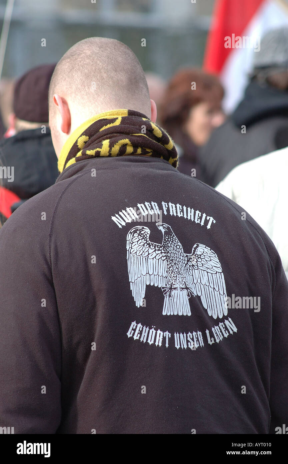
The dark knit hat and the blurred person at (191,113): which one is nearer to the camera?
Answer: The dark knit hat.
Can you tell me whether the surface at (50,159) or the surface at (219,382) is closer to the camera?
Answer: The surface at (219,382).
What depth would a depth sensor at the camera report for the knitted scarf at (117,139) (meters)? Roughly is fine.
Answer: 1.4 m.
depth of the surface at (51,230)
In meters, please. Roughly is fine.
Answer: 1.3 m.
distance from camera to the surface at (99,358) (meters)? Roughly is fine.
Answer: 1.3 m.
